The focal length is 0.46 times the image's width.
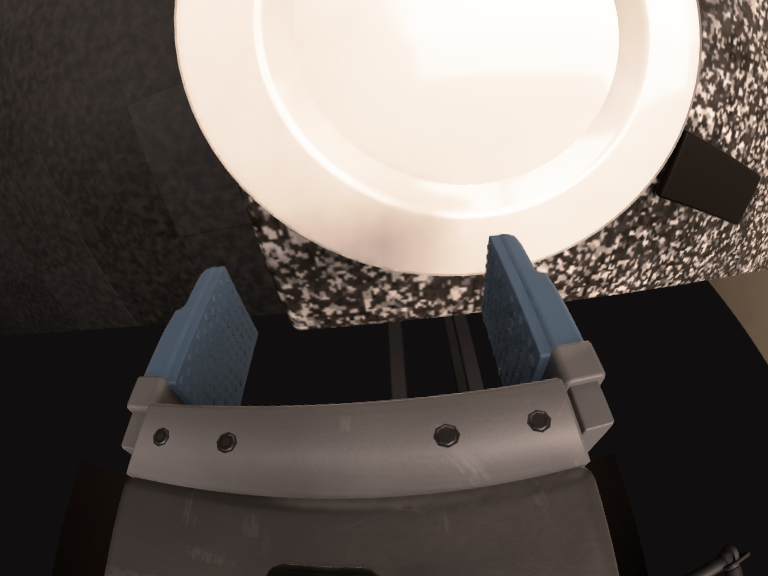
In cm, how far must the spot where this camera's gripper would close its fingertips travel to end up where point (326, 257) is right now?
8.7

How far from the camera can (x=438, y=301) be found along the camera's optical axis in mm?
240

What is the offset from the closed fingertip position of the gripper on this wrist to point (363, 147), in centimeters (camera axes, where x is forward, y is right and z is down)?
(3.1, -0.1, -6.9)

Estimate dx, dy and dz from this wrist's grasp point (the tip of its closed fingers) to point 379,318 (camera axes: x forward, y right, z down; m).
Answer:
(0.118, 0.006, 0.021)

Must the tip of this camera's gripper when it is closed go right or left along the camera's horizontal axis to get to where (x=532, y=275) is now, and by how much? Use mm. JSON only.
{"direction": "right", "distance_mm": 53}

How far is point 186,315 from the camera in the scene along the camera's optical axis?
0.332ft

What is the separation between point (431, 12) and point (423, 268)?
13.3 centimetres

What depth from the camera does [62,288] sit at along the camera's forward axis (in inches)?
57.75

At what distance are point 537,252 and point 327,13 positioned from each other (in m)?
0.17

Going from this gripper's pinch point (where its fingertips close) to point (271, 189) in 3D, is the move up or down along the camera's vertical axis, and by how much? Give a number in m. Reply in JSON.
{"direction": "up", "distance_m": 0.049}

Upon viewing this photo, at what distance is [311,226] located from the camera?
0.18m

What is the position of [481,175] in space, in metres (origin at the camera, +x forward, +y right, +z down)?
(0.173, 0.051, -0.059)

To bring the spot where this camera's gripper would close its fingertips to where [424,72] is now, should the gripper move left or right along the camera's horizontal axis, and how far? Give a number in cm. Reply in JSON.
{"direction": "right", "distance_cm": 2.8}

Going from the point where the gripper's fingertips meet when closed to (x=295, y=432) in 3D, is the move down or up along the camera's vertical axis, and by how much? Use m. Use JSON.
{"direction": "down", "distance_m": 0.027}

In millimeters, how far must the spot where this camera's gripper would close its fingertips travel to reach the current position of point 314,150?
72

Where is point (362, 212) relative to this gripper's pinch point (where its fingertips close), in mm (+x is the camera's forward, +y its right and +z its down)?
(44, -1, -39)

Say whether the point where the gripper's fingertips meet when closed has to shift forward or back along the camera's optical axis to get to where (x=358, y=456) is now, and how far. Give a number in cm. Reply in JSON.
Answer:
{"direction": "back", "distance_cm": 7.3}

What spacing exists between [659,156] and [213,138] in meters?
0.23

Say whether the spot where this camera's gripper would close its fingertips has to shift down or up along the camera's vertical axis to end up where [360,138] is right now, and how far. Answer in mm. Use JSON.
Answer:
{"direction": "up", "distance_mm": 72}

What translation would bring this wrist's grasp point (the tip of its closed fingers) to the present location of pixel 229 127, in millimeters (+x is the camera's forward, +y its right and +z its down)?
(8, -61, -74)
